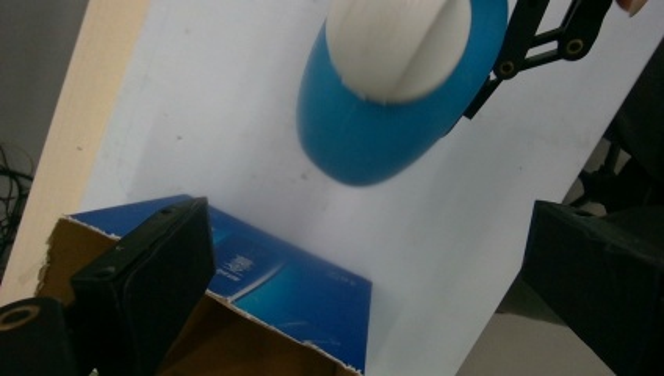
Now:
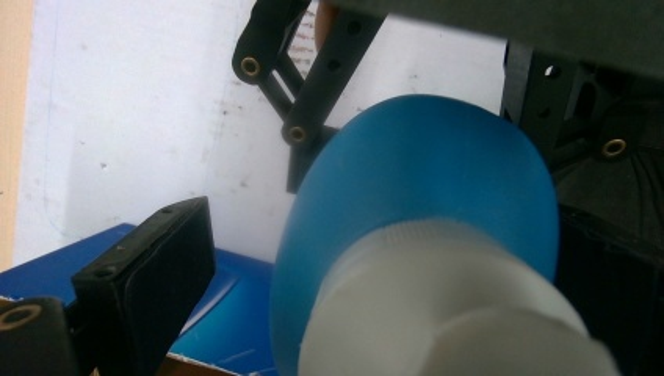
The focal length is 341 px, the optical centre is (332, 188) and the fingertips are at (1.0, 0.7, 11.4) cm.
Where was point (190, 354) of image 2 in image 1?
[253, 312]
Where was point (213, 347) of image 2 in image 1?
[272, 311]
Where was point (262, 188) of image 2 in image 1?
[320, 184]
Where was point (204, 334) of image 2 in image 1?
[263, 299]
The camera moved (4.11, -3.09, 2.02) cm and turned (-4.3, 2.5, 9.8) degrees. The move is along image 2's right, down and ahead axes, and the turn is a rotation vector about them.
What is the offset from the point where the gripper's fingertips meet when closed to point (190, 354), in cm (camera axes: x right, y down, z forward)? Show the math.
Match in image 1: (253, 312)
Lens distortion: small
With the camera's turn undone = (253, 312) rotated by (4.3, -2.5, -9.8) degrees = (259, 297)
Shift in x = 259 - 190 = 69 px
Pixels from centre = 259 - 332 = -73 px
Depth = (focal length * move right - pixels from centre * move ahead) / shift = (341 * 4.11 - (-73) * 2.02) / 69 = (1401.51 - (-147.46)) / 69 = 1548.97 / 69 = 22.4 cm
Right of the camera ~ -9.5 cm
Down from the camera ~ 11.1 cm
Offset = (right, down, depth) - fingertips = (-9.5, 11.1, 22.4) - (1.0, 0.7, 11.4) = (-10.5, 10.4, 11.0) cm
Is that point where the fingertips would close? no
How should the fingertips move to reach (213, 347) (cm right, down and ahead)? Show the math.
Match in image 1: (272, 311)
Lens distortion: small
With the camera's turn undone = (272, 311) rotated by (4.3, -2.5, -9.8) degrees = (278, 293)
Shift in x = 278 - 213 = 65 px
Pixels from centre = 278 - 332 = -54 px
Depth = (focal length * move right - pixels from centre * move ahead) / shift = (341 * 4.11 - (-54) * 2.02) / 65 = (1401.51 - (-109.08)) / 65 = 1510.59 / 65 = 23.2 cm
Right of the camera = (x - centre x) * depth / focal length = (213 - 332) * 23.2 / 341 = -8.1 cm
Down from the camera = (y - centre y) * depth / focal length = (347 - 188) * 23.2 / 341 = 10.8 cm
Offset = (right, down, depth) - fingertips = (-8.1, 10.8, 23.2) - (1.0, 0.7, 11.4) = (-9.1, 10.1, 11.8) cm
Is that point where the fingertips would close? no
